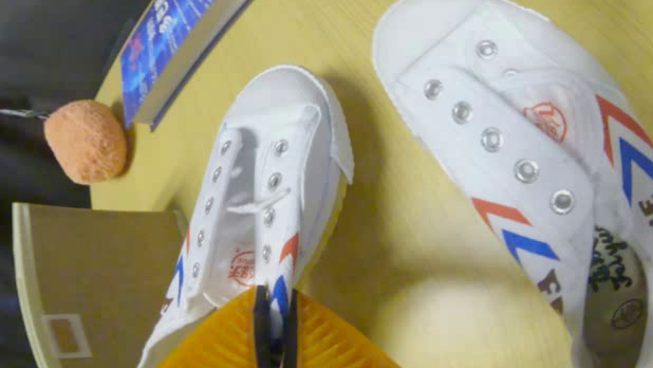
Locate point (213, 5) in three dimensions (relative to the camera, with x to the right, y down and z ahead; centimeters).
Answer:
(-10.2, -19.4, 27.6)

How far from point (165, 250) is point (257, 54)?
0.222 m

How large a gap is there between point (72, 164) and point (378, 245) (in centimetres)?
42.4

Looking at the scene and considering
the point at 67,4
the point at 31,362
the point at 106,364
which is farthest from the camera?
the point at 67,4

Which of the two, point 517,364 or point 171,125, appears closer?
point 517,364

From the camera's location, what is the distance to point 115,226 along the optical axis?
0.265 m

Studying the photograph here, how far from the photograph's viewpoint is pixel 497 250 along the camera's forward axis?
16.7 cm

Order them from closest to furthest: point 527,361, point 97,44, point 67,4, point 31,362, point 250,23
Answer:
point 527,361 < point 250,23 < point 31,362 < point 67,4 < point 97,44

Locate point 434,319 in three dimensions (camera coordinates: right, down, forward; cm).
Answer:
(6.6, 9.2, 18.4)

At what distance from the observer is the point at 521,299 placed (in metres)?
0.155

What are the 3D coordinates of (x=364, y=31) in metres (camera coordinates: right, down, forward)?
(0.029, -0.120, 0.218)

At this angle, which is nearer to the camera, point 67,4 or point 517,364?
point 517,364

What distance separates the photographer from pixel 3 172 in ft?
1.720

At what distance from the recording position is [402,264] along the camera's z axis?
0.658 ft

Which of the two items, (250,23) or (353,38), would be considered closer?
(353,38)

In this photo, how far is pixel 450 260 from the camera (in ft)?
0.599

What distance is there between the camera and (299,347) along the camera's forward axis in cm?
10.1

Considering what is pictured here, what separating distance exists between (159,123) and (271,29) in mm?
205

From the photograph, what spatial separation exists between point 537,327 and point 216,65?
36.0 centimetres

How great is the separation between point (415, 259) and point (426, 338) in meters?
0.058

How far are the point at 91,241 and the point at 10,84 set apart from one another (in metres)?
0.697

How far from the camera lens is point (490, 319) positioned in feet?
0.538

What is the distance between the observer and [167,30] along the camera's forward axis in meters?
0.323
